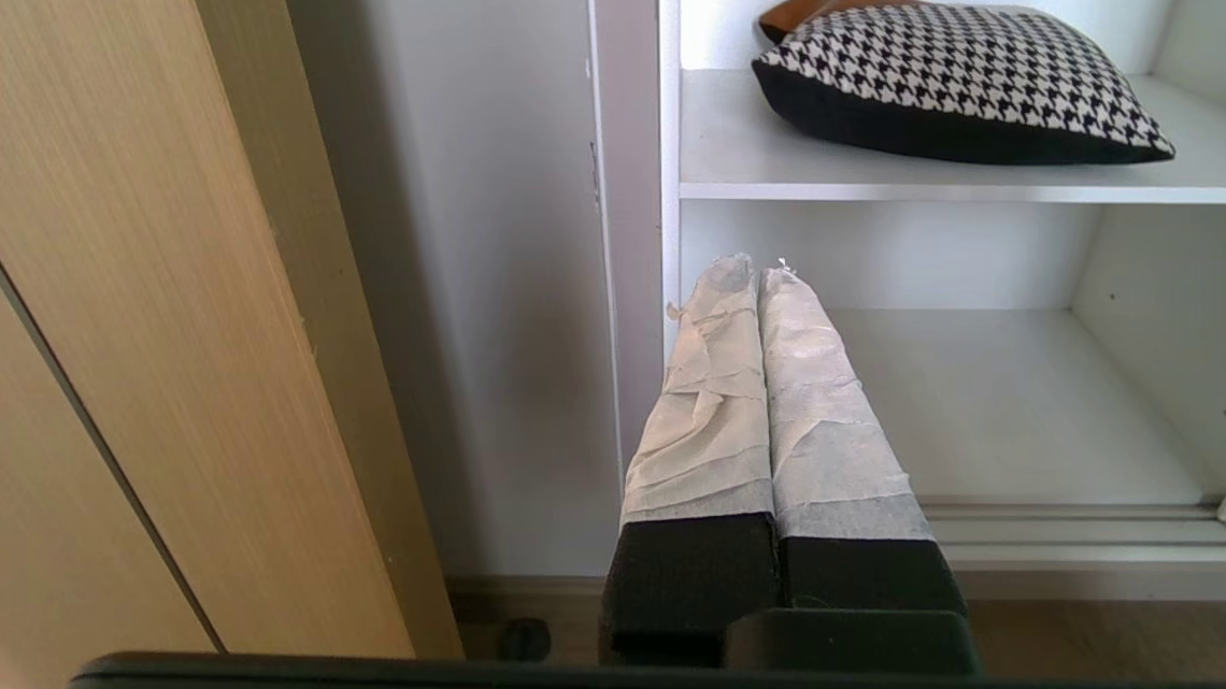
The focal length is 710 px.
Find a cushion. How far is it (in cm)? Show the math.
Location: (960, 76)
Edge pixels: (751, 64), (1135, 96)
Size in the image = √((1135 − 751)² + (96 − 64)²) = 385 px
Physical size ≈ 38.9 cm
Depth = focal length × physical size / size in the image = 710 × 38.9 / 385 = 71.7 cm
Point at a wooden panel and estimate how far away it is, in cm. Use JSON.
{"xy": [155, 292], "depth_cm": 30.0}
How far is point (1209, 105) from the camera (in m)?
0.945
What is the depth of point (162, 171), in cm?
26.4
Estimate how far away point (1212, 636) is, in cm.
85.2
